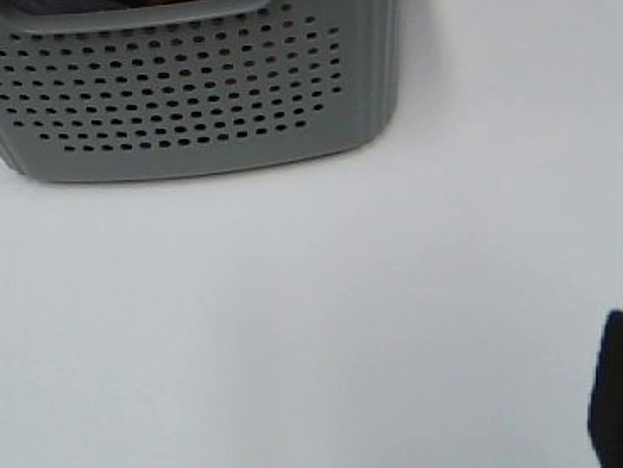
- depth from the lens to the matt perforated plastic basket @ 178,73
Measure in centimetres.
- 38 cm
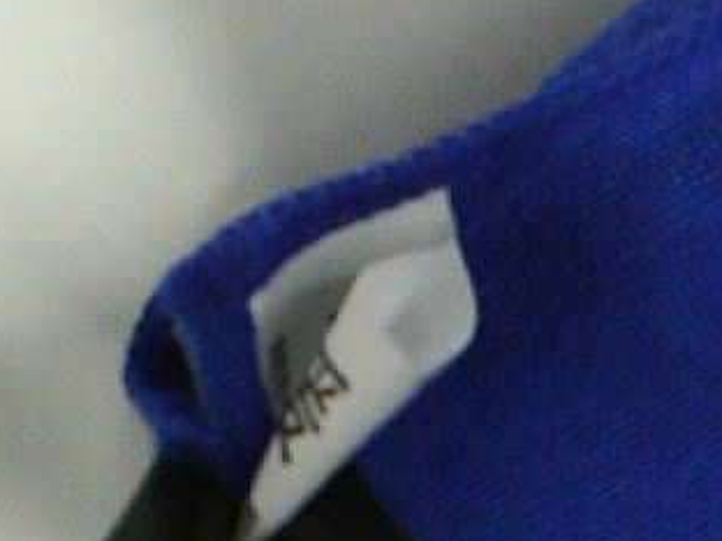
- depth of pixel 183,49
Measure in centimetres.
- 14 cm
